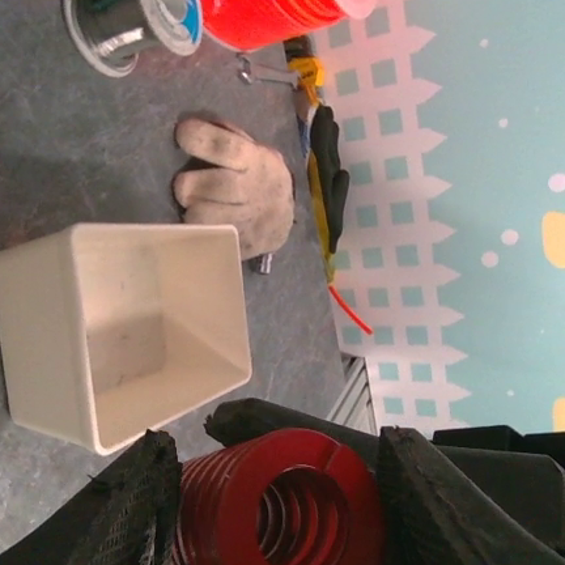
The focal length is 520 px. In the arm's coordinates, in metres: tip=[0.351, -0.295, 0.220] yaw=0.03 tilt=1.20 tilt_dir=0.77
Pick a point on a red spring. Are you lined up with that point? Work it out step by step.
Red spring: at (281, 529)
Going straight down, the gripper lands at: (302, 488)
Offset right in the image ≈ -0.002 m
Offset up in the image ≈ -0.007 m
Image right, in the arm's axes = (cos(yaw), sin(yaw)) = (cos(0.03), sin(0.03)) = (1.000, 0.030)
Image up, in the arm's axes = (-sin(yaw), cos(yaw)) = (-0.030, 1.000)
Move = offset right · image right + offset up · image up = -0.002 · (1.000, 0.030) + (-0.007) · (-0.030, 1.000) = (-0.002, -0.007) m
Target = tip + move = (0.351, -0.295) + (-0.002, -0.007) = (0.349, -0.302) m
Length of the move = √((-0.002)² + (-0.007)²) = 0.007 m
Lined up (within 0.02 m)? 0.007 < 0.02, so yes
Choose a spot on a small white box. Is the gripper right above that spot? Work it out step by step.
Small white box: at (122, 317)
Going straight down, the gripper lands at: (302, 488)
Offset right in the image ≈ 0.156 m, after correcting for the viewing angle (in raw pixels, the point is left of the landing spot)
Offset up in the image ≈ 0.085 m
Image right, in the arm's axes = (cos(yaw), sin(yaw)) = (cos(0.03), sin(0.03)) = (1.000, 0.030)
Image up, in the arm's axes = (-sin(yaw), cos(yaw)) = (-0.030, 1.000)
Move = offset right · image right + offset up · image up = 0.156 · (1.000, 0.030) + 0.085 · (-0.030, 1.000) = (0.153, 0.090) m
Target = tip + move = (0.351, -0.295) + (0.153, 0.090) = (0.504, -0.205) m
Length of the move = √(0.153² + 0.090²) = 0.178 m
Lined up (within 0.02 m)? 0.178 ≥ 0.02, so no
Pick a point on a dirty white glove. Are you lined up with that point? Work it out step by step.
Dirty white glove: at (246, 192)
Going straight down, the gripper lands at: (302, 488)
Offset right in the image ≈ 0.259 m, after correcting for the viewing angle (in raw pixels, the point is left of the landing spot)
Offset up in the image ≈ 0.213 m
Image right, in the arm's axes = (cos(yaw), sin(yaw)) = (cos(0.03), sin(0.03)) = (1.000, 0.030)
Image up, in the arm's axes = (-sin(yaw), cos(yaw)) = (-0.030, 1.000)
Move = offset right · image right + offset up · image up = 0.259 · (1.000, 0.030) + 0.213 · (-0.030, 1.000) = (0.253, 0.221) m
Target = tip + move = (0.351, -0.295) + (0.253, 0.221) = (0.604, -0.074) m
Length of the move = √(0.253² + 0.221²) = 0.336 m
Lined up (within 0.02 m)? 0.336 ≥ 0.02, so no
